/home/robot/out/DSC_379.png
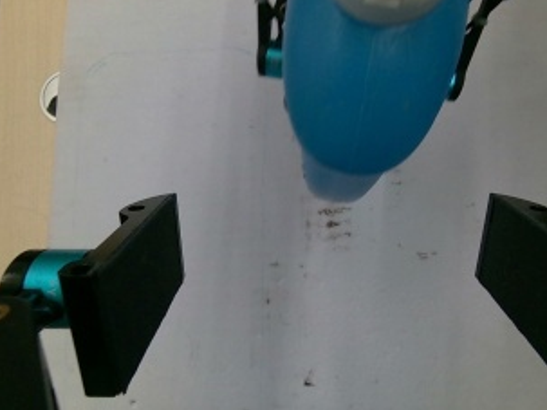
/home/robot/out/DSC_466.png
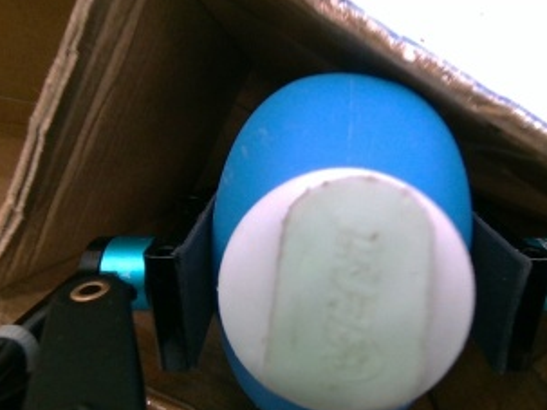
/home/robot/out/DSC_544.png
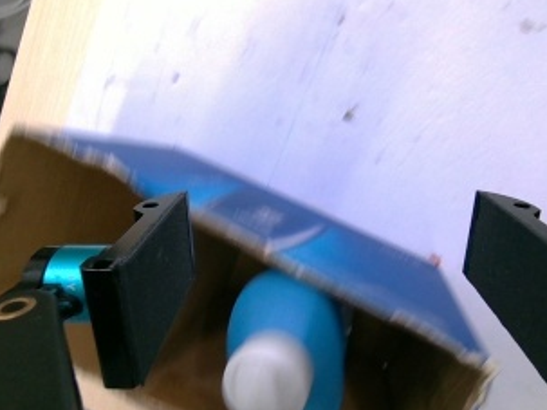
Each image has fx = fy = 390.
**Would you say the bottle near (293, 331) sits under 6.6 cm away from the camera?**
no

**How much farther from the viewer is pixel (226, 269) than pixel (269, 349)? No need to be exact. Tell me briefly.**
Something like 19 cm.

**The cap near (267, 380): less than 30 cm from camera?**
yes

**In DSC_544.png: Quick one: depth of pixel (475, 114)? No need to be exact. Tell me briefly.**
The camera is 29 cm from pixel (475, 114).

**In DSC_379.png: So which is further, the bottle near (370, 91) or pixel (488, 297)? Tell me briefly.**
Pixel (488, 297), it's more distant.

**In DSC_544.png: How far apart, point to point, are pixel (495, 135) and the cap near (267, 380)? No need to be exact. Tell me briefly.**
They're about 25 cm apart.

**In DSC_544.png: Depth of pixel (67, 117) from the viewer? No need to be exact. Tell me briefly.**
It's 38 cm away.

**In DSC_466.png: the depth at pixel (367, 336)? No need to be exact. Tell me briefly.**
6 cm, roughly.

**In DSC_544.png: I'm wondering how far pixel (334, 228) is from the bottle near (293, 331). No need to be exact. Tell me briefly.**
roughly 15 cm

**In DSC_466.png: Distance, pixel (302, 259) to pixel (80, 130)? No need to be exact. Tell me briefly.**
Approximately 7 cm.

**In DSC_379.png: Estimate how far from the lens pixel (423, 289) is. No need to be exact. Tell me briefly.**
About 32 cm.

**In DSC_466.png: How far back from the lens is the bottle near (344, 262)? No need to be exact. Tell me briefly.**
Around 6 cm.

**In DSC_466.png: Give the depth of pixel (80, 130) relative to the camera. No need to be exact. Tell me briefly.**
Roughly 10 cm from the viewpoint.

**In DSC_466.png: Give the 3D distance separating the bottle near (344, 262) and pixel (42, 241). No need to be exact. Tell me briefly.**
Best guess: 8 cm.

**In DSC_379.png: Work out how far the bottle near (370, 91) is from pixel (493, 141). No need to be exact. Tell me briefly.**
I get 28 cm.

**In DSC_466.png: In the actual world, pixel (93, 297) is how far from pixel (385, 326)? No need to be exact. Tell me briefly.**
Roughly 5 cm in a straight line.

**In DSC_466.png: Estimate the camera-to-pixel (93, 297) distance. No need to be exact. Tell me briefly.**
About 7 cm.

